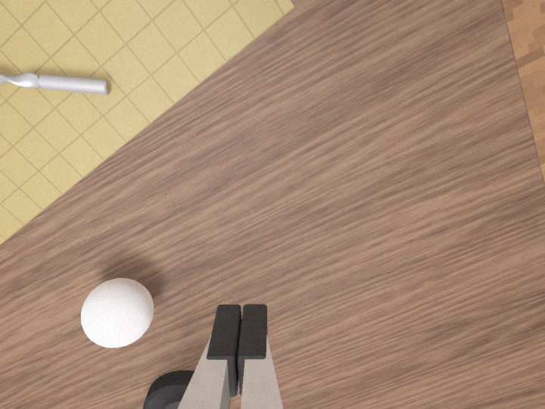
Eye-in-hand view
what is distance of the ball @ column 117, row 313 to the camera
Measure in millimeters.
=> 271 mm
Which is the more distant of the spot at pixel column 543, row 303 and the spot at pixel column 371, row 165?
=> the spot at pixel column 543, row 303
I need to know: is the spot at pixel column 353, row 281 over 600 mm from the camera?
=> no
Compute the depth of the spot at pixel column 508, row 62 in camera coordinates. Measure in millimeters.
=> 241 mm
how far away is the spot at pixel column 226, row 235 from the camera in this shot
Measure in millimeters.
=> 298 mm
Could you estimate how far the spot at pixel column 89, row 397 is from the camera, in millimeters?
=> 382 mm
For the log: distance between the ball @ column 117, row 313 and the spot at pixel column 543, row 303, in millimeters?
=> 381 mm
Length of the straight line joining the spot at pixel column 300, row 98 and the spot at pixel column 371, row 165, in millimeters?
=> 76 mm
